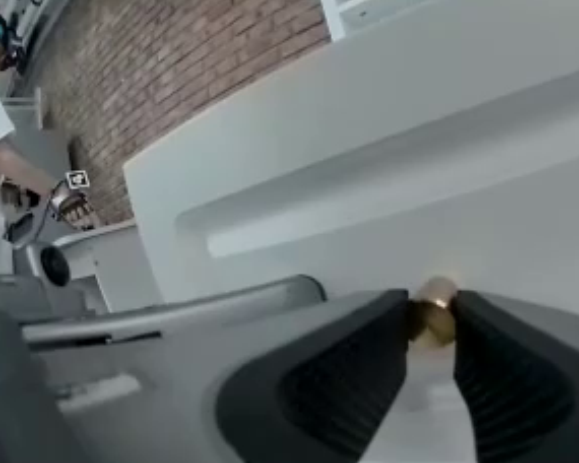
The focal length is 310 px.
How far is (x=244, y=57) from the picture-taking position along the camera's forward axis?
1.037 m

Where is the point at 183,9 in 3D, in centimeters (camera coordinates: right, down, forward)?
(-53.2, -87.9, 117.3)

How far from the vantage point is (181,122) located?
1.305 m

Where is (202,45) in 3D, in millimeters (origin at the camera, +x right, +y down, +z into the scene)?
(-397, -690, 1146)

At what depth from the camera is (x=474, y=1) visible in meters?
0.067

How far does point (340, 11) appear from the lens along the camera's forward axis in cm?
49.2

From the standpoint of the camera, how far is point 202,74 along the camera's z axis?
117.7 cm

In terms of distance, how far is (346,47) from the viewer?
101mm

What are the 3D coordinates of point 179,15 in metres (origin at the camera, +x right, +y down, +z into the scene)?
(-0.550, -0.860, 1.194)

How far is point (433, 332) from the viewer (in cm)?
10.1

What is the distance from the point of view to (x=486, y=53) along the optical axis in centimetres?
7.2

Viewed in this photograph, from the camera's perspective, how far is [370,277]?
13.3cm
